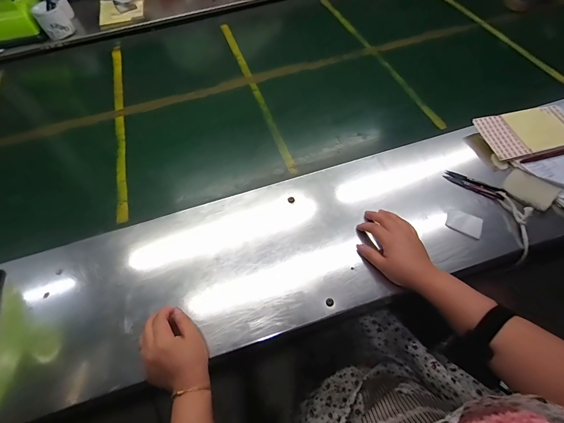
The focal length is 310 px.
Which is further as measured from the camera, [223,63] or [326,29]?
[223,63]

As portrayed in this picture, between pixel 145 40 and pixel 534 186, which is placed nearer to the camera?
pixel 534 186

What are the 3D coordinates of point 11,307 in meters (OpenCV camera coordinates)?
(-0.499, 0.178, 0.581)

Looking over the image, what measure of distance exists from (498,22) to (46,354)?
1569 mm

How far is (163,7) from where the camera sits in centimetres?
114.1

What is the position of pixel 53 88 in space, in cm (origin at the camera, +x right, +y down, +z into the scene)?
(-82.1, -44.2, 112.9)

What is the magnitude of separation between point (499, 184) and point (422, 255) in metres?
0.23

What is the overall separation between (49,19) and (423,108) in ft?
3.56

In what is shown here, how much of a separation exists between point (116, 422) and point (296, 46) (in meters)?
1.68

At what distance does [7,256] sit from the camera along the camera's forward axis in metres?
0.72

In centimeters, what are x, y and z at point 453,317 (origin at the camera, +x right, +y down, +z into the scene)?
(22.3, 13.8, 40.9)

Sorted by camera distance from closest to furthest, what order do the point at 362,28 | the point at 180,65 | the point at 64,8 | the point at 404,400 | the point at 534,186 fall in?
the point at 404,400 < the point at 534,186 < the point at 64,8 < the point at 362,28 < the point at 180,65

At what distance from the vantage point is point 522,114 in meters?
0.66

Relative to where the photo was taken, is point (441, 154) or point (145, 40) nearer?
point (441, 154)

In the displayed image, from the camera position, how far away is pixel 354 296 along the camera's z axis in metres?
0.47

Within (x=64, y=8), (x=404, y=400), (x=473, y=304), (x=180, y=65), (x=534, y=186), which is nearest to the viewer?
(x=473, y=304)

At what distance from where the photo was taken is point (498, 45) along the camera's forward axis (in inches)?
34.54

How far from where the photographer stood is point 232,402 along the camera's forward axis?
919 mm

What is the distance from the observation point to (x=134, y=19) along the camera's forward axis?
1018mm

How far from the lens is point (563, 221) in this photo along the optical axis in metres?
0.53

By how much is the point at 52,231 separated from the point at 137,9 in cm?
75.1

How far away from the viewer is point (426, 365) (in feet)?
1.68

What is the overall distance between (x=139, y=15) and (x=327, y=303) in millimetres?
1082
